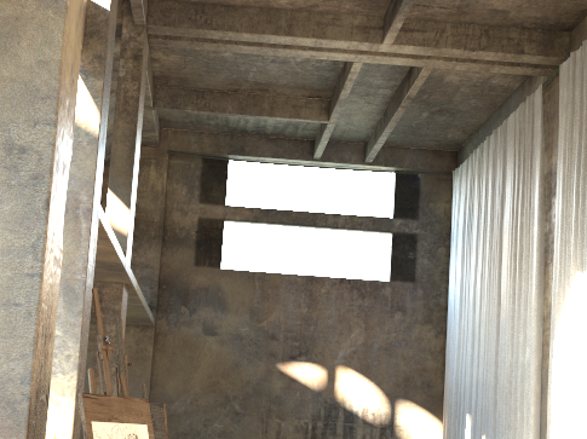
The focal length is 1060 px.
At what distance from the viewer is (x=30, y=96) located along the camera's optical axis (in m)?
5.50

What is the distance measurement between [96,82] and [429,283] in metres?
18.4

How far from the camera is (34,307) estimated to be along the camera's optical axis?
17.4ft

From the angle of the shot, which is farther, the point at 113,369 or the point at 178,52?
the point at 178,52

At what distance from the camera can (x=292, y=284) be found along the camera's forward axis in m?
29.3

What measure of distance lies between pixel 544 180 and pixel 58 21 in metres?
17.2

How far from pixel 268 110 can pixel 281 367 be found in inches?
286

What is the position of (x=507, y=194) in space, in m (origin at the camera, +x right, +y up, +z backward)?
(4.71, 0.54, -23.93)

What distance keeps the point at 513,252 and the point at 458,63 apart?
4.22 metres

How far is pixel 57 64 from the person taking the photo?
18.2ft

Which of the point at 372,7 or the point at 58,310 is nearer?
the point at 58,310

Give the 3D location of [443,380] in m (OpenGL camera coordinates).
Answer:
(4.09, -4.41, -29.17)

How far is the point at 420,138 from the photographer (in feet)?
95.2

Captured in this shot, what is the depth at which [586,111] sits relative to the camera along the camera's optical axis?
19.2 meters

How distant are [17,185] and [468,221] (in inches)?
885

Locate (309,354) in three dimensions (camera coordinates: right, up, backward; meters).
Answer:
(0.42, -3.71, -28.98)

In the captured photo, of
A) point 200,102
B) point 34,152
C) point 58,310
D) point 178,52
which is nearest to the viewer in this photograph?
point 34,152

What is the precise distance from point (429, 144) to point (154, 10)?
36.9 feet

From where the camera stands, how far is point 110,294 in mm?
19395

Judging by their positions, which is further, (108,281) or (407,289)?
(407,289)

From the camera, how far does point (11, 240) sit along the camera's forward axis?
5356 mm

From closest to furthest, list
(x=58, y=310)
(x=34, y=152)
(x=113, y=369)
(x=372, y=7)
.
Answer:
(x=34, y=152), (x=58, y=310), (x=113, y=369), (x=372, y=7)

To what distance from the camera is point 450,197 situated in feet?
98.9
